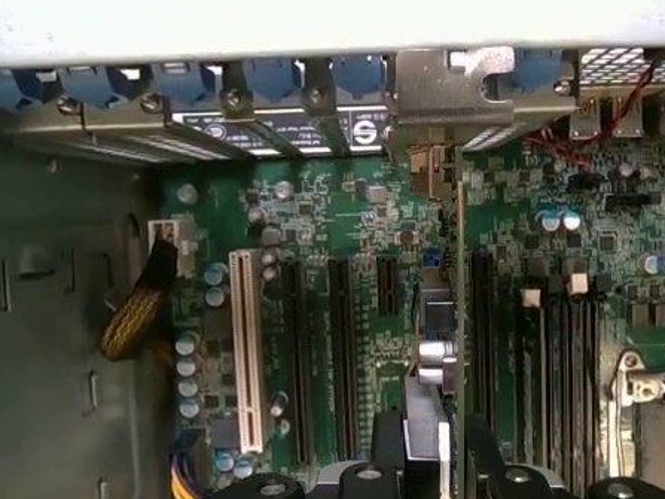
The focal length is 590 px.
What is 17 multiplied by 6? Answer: 17 multiplied by 6 is 102.
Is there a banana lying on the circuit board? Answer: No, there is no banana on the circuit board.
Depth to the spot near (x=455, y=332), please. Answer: 5.6 in
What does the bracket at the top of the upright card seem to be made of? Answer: Shiny metal
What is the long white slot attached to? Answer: The long white slot is on the green circuit board.
